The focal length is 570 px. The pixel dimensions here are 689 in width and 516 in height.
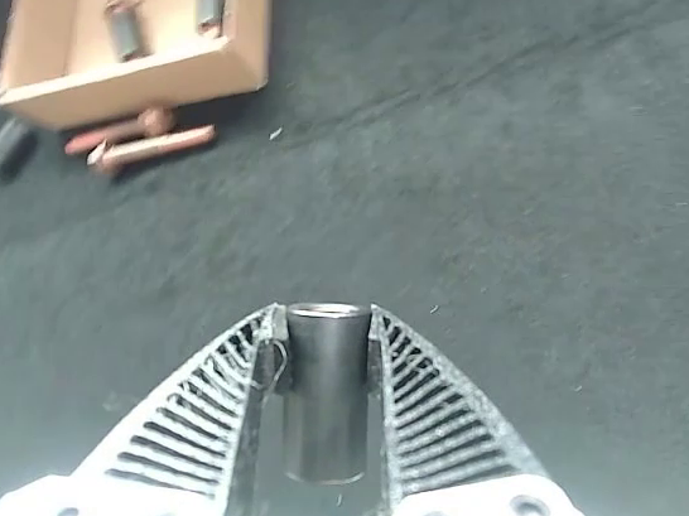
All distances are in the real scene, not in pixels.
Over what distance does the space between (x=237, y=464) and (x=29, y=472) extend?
0.934 feet

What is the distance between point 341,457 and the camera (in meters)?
0.127

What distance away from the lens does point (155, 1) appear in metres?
0.367

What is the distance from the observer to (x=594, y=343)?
230mm

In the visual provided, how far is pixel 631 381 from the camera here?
0.728 feet

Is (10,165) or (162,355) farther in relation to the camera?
(10,165)

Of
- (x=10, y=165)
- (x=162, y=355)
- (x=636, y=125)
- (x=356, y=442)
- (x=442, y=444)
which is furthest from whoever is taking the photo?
(x=10, y=165)

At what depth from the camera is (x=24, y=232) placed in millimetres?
362

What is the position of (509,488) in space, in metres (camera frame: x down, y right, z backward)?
(0.032, 0.023, -0.081)

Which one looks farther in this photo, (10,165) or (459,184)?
(10,165)

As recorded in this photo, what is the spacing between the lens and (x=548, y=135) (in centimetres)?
25.9

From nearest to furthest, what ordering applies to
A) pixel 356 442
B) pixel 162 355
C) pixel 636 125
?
pixel 356 442 → pixel 636 125 → pixel 162 355

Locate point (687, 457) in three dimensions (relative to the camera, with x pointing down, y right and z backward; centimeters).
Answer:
(7.1, 12.2, -20.9)

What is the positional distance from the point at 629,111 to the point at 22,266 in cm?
34.8

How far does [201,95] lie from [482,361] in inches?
8.52

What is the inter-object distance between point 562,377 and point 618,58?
0.470 feet

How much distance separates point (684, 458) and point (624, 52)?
17.0cm

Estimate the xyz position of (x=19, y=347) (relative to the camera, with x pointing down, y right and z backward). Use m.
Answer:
(0.053, -0.194, -0.342)

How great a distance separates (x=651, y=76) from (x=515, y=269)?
0.336ft

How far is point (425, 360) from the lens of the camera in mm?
115

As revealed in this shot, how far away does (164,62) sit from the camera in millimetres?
297

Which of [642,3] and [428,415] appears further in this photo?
[642,3]

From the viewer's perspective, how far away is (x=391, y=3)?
1.017ft
